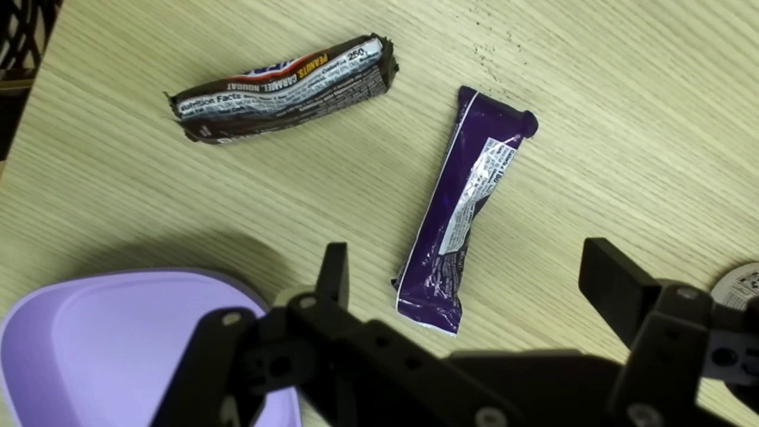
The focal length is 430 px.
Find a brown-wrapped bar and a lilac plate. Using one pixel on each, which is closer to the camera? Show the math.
Brown-wrapped bar: at (284, 89), depth ≈ 23.5 cm
Lilac plate: at (118, 338), depth ≈ 29.8 cm
Comparison: 23.5 < 29.8
Closer: brown-wrapped bar
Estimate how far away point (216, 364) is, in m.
0.090
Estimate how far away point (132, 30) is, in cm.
24.3
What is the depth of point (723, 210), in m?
0.269
